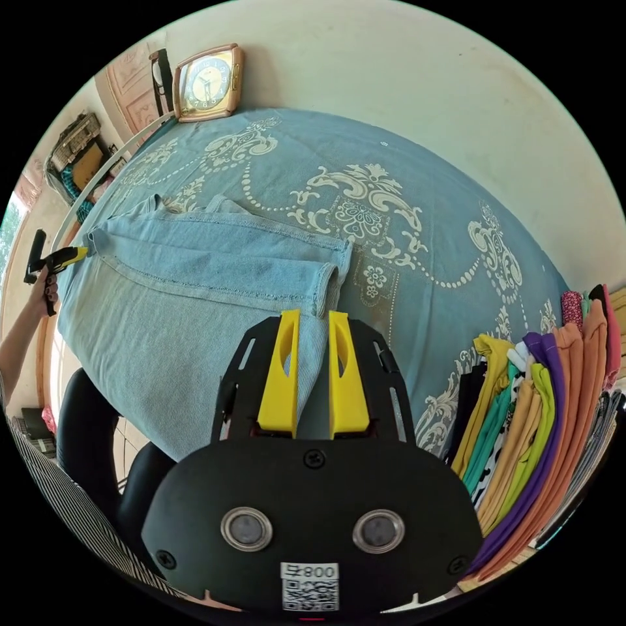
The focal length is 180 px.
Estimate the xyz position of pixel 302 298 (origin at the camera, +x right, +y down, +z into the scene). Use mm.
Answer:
(-19, -30, 267)

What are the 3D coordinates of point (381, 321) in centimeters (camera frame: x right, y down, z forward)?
(10.7, 0.3, 28.7)

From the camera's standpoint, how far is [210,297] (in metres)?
0.266

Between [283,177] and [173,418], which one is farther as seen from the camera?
[283,177]

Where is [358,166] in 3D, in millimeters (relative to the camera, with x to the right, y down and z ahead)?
(110, -391, 366)

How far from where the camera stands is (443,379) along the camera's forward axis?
10.67 inches

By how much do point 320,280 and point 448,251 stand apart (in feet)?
1.045

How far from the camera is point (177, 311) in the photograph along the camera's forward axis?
254 millimetres

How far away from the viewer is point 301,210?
1.079 feet

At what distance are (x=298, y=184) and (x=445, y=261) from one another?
1.197ft

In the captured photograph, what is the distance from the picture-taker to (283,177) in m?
0.348

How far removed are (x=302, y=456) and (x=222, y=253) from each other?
0.327 meters

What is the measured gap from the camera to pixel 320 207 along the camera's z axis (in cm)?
33.2

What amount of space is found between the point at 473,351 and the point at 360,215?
36.2cm

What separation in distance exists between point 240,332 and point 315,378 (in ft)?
0.424

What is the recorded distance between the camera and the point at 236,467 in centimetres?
4.1

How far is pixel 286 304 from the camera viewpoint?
270mm

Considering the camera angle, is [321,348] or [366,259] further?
[366,259]

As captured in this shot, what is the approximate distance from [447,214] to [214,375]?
0.616 meters

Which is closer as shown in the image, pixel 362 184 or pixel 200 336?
pixel 200 336

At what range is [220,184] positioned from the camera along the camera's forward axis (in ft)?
1.113
